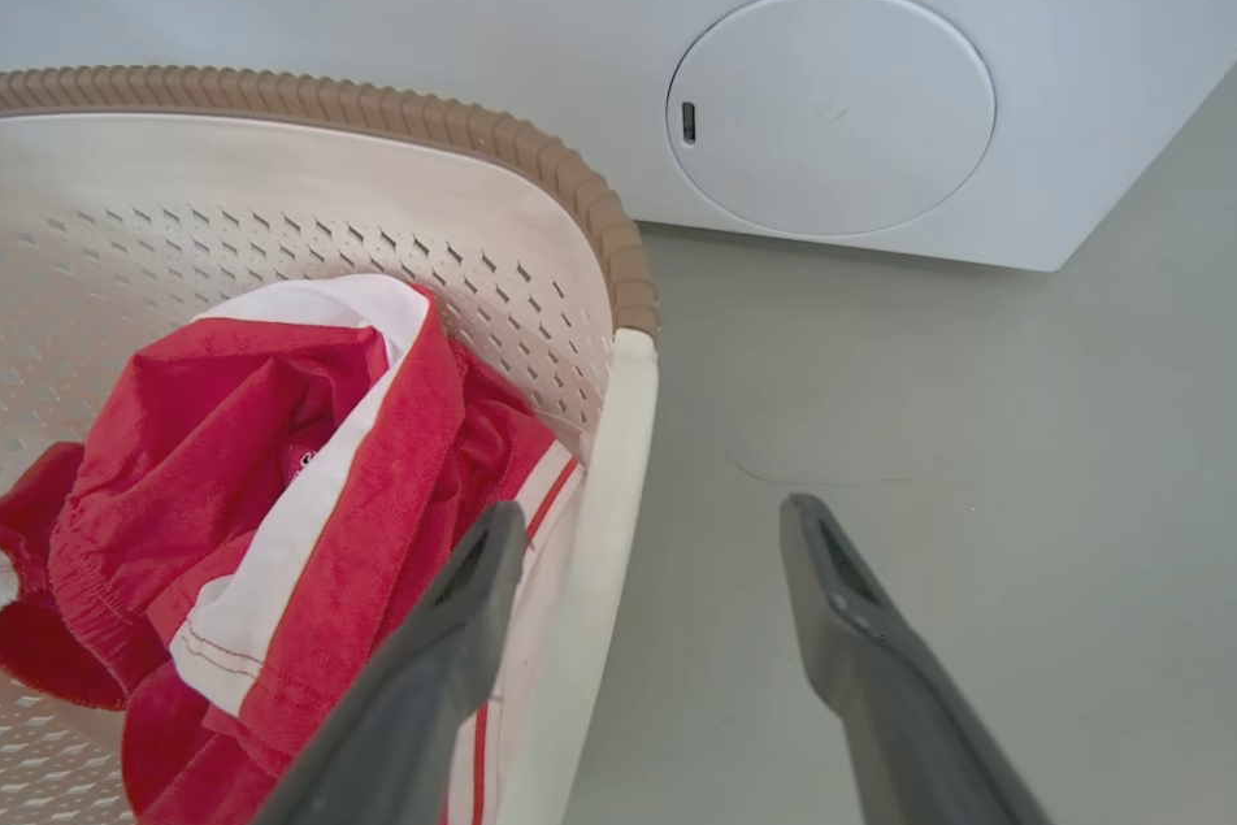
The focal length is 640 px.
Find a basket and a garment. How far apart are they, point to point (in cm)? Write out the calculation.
Basket: pixel (55, 204), depth ≈ 19.9 cm
Garment: pixel (200, 561), depth ≈ 18.5 cm
Difference in the image plane ≈ 12.6 cm
Depth difference = 19.9 − 18.5 = 1.4 cm
Straight-line distance = √(difference in the image plane² + depth difference²) = √(12.6² + 1.4²) = 12.7 cm
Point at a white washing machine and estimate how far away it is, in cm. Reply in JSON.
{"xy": [910, 98], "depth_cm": 18.5}
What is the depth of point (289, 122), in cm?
15.5
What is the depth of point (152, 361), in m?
0.190
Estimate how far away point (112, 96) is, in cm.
16.0
